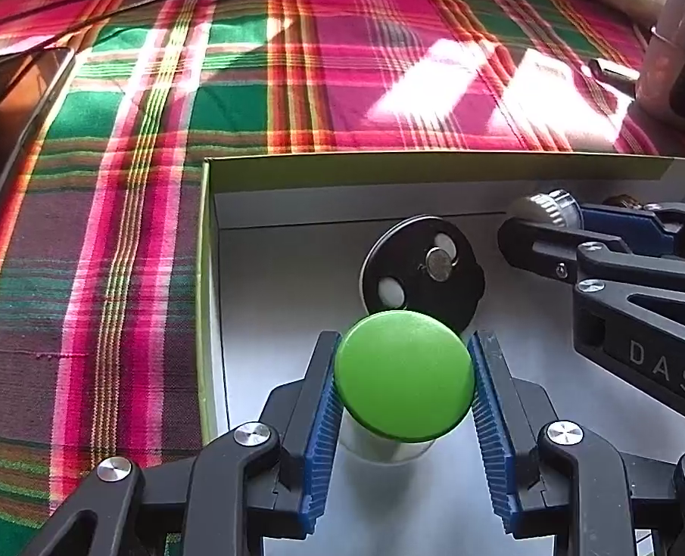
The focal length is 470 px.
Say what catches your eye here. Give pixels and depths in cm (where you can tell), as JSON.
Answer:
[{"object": "box", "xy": [210, 287]}, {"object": "green-lid jar", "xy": [405, 376], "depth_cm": 10.4}]

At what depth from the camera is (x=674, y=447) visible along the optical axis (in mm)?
135

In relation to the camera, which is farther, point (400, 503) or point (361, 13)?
point (361, 13)

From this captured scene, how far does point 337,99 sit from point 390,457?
169 millimetres

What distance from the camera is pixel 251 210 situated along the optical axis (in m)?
0.161

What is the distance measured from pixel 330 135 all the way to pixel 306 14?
11.9 cm

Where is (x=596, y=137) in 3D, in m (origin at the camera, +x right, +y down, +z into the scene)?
(0.148, -0.081, 0.235)

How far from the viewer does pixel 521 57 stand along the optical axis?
0.274 meters

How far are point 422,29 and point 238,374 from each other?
25.1 cm

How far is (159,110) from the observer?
202mm

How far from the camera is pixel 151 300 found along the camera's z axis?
5.94 inches

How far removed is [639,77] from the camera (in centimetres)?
25.2

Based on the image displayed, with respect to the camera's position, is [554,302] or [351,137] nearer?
[554,302]

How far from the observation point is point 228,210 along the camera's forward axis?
15.9 cm

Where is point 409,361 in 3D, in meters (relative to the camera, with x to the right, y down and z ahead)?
(0.015, 0.019, 0.106)

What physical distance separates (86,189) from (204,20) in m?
0.151

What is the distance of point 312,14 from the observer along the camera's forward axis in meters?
0.265

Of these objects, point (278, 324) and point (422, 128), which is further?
point (422, 128)
